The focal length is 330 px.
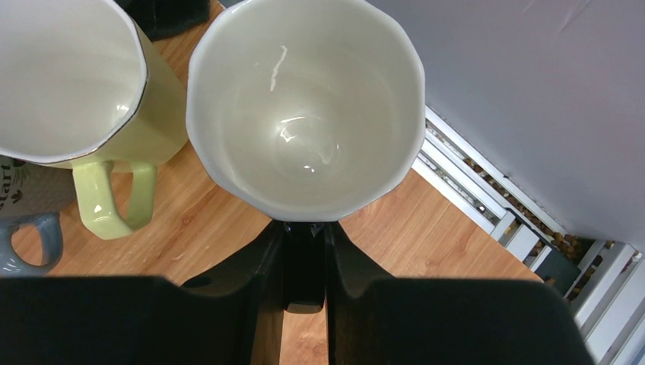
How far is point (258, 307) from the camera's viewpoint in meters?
0.065

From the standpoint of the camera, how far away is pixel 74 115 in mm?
198

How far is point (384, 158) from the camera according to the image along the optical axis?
0.394 ft

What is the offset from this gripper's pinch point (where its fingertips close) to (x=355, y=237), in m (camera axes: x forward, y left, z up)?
(0.111, -0.034, -0.026)

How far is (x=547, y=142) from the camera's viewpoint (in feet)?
0.809

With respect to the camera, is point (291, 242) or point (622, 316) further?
point (622, 316)

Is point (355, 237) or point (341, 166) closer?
point (341, 166)

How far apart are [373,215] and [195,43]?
0.643ft

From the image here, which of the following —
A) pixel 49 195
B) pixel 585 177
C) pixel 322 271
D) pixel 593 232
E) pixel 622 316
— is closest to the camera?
pixel 322 271

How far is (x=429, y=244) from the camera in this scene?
0.870ft

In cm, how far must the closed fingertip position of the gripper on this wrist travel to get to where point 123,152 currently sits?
9.6

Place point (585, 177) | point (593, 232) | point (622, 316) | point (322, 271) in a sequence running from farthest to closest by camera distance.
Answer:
1. point (593, 232)
2. point (622, 316)
3. point (585, 177)
4. point (322, 271)

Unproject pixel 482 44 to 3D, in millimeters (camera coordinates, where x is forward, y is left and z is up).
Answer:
(211, -106, 88)

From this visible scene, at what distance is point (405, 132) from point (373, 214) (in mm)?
154

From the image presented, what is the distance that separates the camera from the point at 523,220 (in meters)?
0.297

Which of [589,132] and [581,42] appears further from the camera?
[589,132]

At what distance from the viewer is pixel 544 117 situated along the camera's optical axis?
228 millimetres

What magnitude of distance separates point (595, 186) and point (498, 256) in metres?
0.090

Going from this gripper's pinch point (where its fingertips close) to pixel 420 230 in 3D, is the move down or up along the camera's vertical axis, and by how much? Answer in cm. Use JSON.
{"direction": "down", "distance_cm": 2.1}

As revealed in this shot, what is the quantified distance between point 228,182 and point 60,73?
15.2 cm

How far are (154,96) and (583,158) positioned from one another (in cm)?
28.3

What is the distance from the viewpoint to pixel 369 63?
123 mm

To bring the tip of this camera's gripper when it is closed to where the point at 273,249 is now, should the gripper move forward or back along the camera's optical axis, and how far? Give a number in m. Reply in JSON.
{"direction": "back", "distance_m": 0.049}

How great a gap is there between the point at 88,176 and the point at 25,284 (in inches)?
5.44

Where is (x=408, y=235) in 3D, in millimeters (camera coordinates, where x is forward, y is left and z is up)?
(264, -72, -44)

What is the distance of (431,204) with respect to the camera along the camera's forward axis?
0.268 meters

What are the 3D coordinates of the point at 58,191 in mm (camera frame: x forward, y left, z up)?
(211, 170, -7)
